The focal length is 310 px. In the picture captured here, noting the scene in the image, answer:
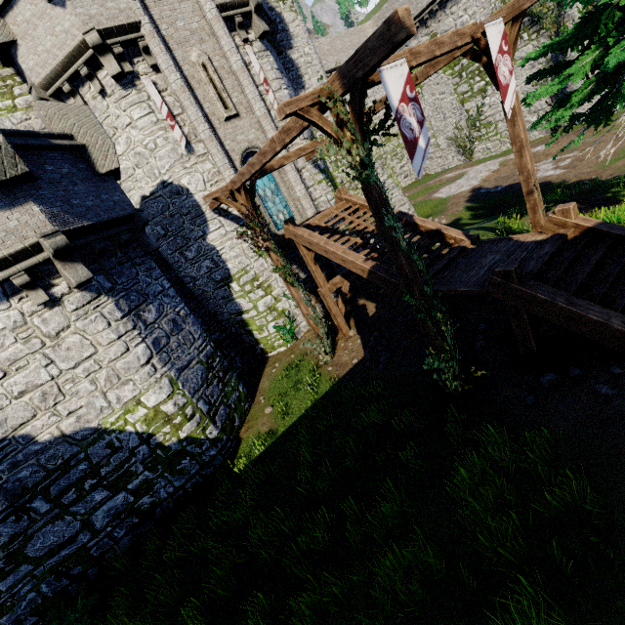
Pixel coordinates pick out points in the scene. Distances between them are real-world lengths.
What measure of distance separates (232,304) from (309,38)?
690 inches

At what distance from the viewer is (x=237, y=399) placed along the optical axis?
12.5 meters

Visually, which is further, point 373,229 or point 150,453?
point 373,229

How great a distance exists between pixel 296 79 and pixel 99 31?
37.1 ft

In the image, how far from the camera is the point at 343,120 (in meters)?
5.79

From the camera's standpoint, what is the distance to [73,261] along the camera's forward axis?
8156mm

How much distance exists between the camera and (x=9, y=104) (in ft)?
42.2

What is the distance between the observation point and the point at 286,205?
16.0m

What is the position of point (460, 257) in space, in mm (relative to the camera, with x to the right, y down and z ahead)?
(4660, -1738, 9844)

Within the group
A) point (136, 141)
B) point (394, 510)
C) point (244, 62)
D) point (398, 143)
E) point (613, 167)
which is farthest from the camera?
point (398, 143)

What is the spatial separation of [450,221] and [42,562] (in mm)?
22613

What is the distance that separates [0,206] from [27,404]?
493cm

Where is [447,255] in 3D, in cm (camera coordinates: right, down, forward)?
(434, -183, 1003)

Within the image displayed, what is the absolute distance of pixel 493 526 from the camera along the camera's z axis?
4.70 metres

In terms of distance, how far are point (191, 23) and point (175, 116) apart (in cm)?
394

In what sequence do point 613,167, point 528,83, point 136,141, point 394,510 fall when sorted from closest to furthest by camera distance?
point 394,510, point 528,83, point 136,141, point 613,167

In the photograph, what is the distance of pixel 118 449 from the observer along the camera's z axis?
30.2ft

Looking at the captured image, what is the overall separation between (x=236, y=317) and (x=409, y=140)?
1195 centimetres

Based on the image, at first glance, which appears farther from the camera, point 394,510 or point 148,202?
point 148,202

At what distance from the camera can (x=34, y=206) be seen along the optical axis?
7.59 m

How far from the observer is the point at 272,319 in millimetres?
15859

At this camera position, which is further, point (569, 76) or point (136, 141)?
point (136, 141)

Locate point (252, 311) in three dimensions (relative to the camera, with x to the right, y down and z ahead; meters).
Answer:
(-3.00, -0.07, 15.60)
